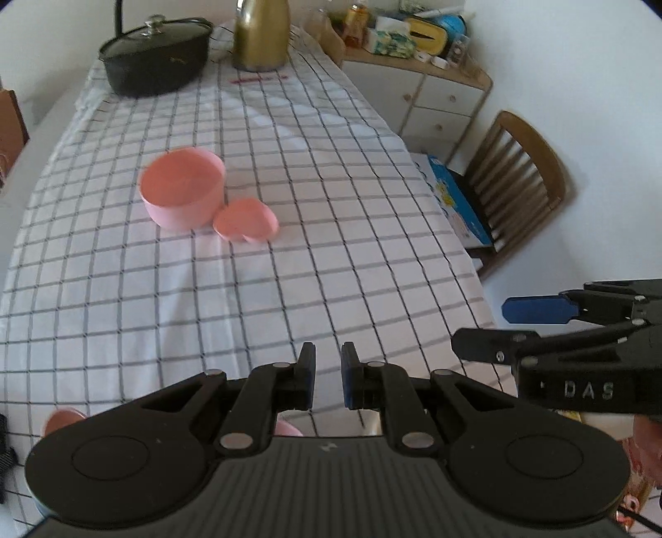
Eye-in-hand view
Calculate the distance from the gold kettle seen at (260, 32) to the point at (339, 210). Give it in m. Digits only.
0.508

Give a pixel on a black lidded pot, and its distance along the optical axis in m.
(154, 54), 0.413m

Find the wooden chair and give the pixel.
(521, 186)

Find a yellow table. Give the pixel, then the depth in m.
not in frame

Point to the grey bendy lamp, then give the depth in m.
no grey bendy lamp in view

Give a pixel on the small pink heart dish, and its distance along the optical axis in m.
(245, 225), 0.362m

